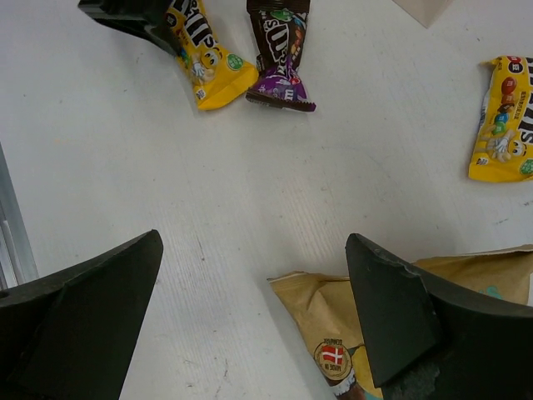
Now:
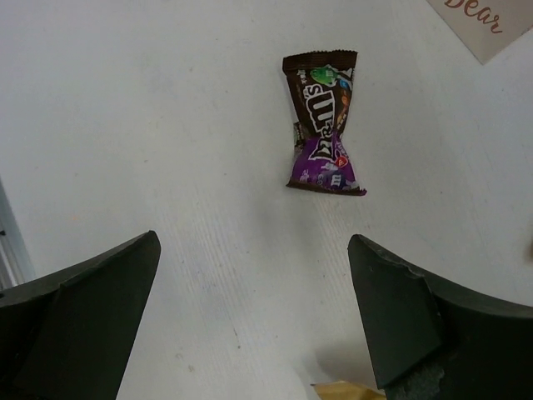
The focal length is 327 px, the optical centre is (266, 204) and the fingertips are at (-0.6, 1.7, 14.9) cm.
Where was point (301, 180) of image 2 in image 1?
[258, 92]
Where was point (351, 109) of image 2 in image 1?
[305, 46]
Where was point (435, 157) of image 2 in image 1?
[378, 88]
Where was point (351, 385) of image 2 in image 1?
[304, 277]
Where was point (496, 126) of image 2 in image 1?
[430, 64]
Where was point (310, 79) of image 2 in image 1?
[269, 16]
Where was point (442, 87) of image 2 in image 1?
[383, 32]
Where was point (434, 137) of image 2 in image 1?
[376, 72]
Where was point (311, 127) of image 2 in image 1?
[270, 57]
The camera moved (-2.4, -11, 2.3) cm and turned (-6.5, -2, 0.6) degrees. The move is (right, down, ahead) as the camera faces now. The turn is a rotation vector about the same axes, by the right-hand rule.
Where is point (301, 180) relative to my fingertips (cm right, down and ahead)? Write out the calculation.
In image 1: (258, 92)
Lens distortion: small
Without the rotation = (258, 92) rotated by (6.5, 2, -0.6) degrees = (268, 49)
Disparity in y = 49 − 180 = -131 px
Pixels from centre = 49 − 204 = -155 px
Depth = (focal length × move down − pixels from centre × move ahead) / disparity = (327 × (-11) − (-155) × 2.3) / (-131) = (-3597 − (-356.5)) / (-131) = -3240.5 / (-131) = 24.7 cm
Right of the camera = (x − centre x) × depth / focal length = (301 − 266) × 24.7 / 327 = 2.6 cm
Down from the camera = (y − centre y) × depth / focal length = (180 − 204) × 24.7 / 327 = -1.8 cm
From the fingertips = (right, down, depth) − fingertips = (2.6, -1.8, 24.7) − (-0.6, 1.7, 14.9) = (3.2, -3.5, 9.8) cm
If I closed now, would that point be between the fingertips? no
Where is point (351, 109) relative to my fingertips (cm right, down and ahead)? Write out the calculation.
In image 1: (305, 46)
Lens distortion: small
Without the rotation = (305, 46) rotated by (6.5, 2, -0.6) degrees = (318, -4)
Disparity in y = -4 − 109 = -113 px
Pixels from centre = -4 − 204 = -208 px
Depth = (focal length × move down − pixels from centre × move ahead) / disparity = (327 × (-11) − (-208) × 2.3) / (-113) = (-3597 − (-478.4)) / (-113) = -3118.6 / (-113) = 27.6 cm
Right of the camera = (x − centre x) × depth / focal length = (351 − 266) × 27.6 / 327 = 7.2 cm
Down from the camera = (y − centre y) × depth / focal length = (109 − 204) × 27.6 / 327 = -8.0 cm
From the fingertips = (right, down, depth) − fingertips = (7.2, -8.0, 27.6) − (-0.6, 1.7, 14.9) = (7.8, -9.7, 12.7) cm
If I closed now, would that point be between the fingertips? no
